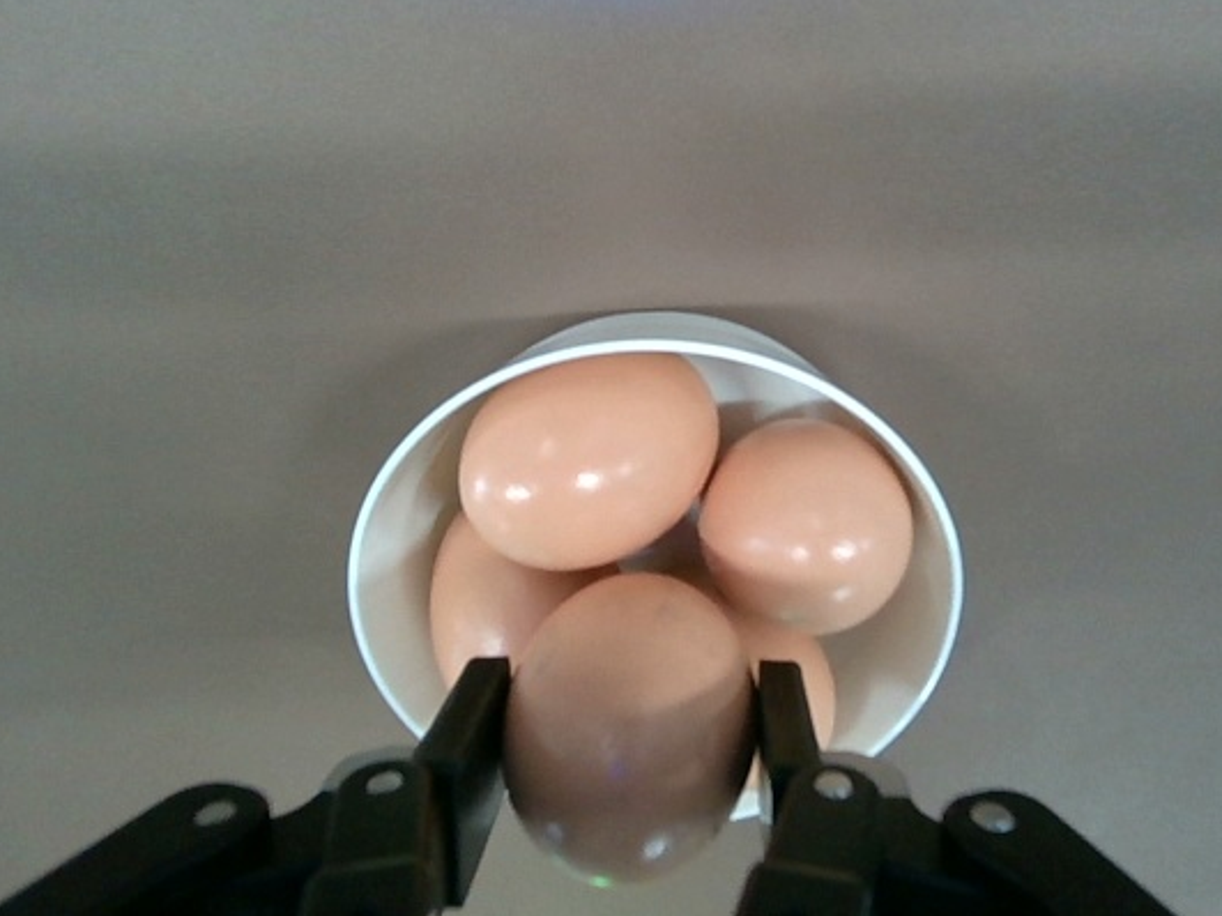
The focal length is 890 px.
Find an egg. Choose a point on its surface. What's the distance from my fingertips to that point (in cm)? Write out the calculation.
Where the fingertips would meet: at (637, 709), depth ≈ 16.4 cm
Egg: at (624, 716), depth ≈ 13.3 cm
Ahead = object depth − fingertip depth = 13.3 − 16.4 = -3.1 cm
Right of the fingertips ≈ 0.0 cm
Down from the fingertips ≈ -1.0 cm
Straight-line distance = √(ahead² + right² + down²) = √((-3.1)² + 0.0² + (-1.0)²) = 3.3 cm
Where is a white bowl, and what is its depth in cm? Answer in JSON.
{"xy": [406, 562], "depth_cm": 18.5}
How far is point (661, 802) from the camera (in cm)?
12.9
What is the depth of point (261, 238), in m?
0.186
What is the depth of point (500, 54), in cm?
17.1
